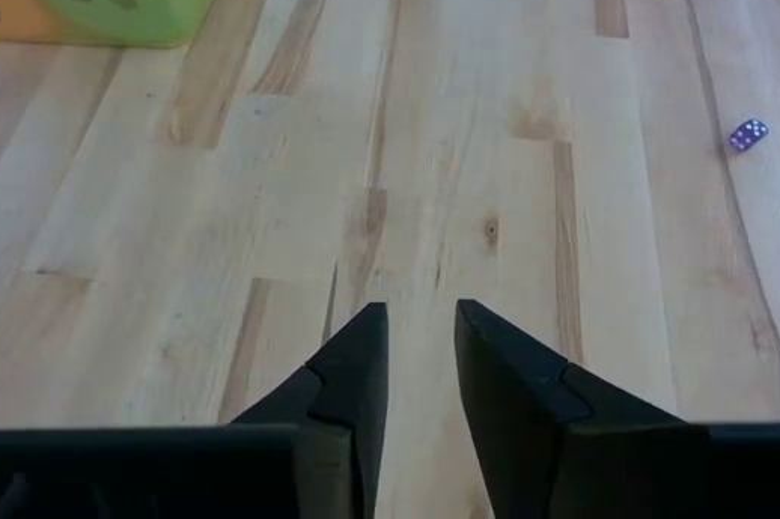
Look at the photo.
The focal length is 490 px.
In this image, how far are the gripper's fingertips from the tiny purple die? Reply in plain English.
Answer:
Measured at the fingertips, my distance to the tiny purple die is 0.288 metres.
